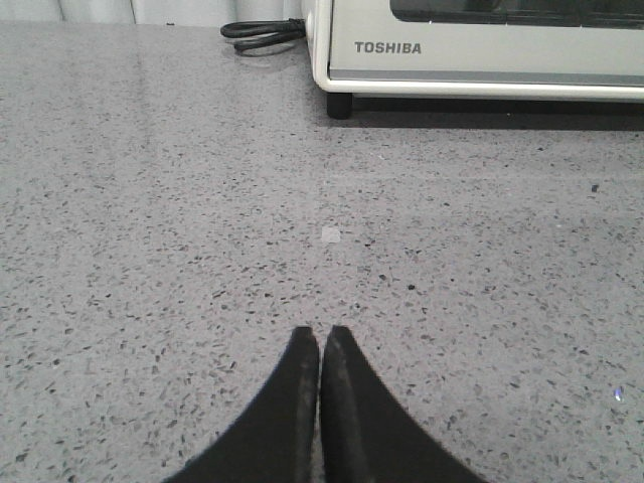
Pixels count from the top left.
depth check: the spot at pixel x=348, y=137 vs the spot at pixel x=493, y=254, which is farther
Answer in JSON. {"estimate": "spot at pixel x=348, y=137"}
depth check: the spot at pixel x=372, y=229 vs the spot at pixel x=374, y=14, which is farther
Answer in JSON. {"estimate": "spot at pixel x=374, y=14"}
depth check: the spot at pixel x=406, y=466 vs the spot at pixel x=124, y=391, which is farther
Answer in JSON. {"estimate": "spot at pixel x=124, y=391"}
Find the depth of the spot at pixel x=37, y=149. [centimetres] Answer in JSON. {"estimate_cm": 30.3}
